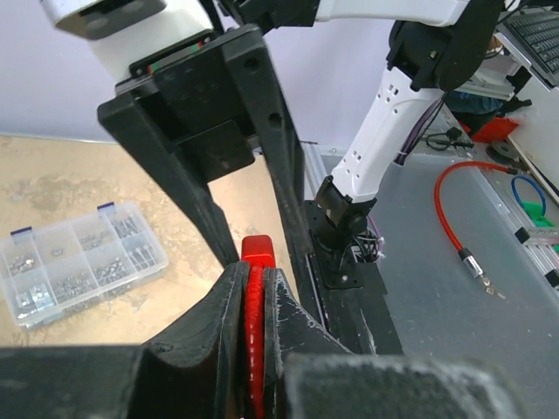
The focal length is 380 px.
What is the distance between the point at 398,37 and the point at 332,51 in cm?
33.2

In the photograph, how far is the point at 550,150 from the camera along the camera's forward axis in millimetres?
2617

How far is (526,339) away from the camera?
2.140 feet

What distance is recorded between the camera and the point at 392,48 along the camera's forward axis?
436 mm

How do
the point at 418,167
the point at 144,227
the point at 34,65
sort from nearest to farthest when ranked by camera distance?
the point at 144,227 < the point at 34,65 < the point at 418,167

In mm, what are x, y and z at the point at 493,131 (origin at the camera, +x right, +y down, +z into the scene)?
(1620, -590, 2829)

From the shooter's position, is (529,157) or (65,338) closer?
(65,338)

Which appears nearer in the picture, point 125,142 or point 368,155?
point 125,142

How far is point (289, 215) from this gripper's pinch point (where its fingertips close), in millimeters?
74

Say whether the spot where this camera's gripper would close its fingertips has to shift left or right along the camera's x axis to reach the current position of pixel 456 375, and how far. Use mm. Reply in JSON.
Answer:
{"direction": "right", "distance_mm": 24}

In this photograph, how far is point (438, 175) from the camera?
93.6 cm

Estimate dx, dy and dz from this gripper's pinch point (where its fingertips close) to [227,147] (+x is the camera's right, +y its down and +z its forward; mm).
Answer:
(-24, -64, 86)

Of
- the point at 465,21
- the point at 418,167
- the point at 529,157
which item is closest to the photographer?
the point at 465,21

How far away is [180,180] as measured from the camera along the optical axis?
0.211 metres

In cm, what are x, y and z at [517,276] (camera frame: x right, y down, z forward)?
(48.3, 13.6, 75.6)

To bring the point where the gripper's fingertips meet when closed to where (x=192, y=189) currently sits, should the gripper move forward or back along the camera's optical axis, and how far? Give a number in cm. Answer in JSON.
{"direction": "forward", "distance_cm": 6.8}

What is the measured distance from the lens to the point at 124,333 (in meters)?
0.504

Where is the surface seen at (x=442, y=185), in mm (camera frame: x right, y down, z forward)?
(395, -58, 911)

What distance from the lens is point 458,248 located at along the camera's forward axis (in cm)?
75.3

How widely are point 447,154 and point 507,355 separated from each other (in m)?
0.560

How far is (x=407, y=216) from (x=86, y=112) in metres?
0.692

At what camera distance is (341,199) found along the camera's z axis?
1.880 feet

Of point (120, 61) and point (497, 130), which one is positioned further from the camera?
point (497, 130)

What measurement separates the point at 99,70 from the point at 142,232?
0.334 meters

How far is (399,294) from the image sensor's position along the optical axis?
25.77 inches

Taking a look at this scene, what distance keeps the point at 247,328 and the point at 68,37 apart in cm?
71.9

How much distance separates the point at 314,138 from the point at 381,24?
284mm
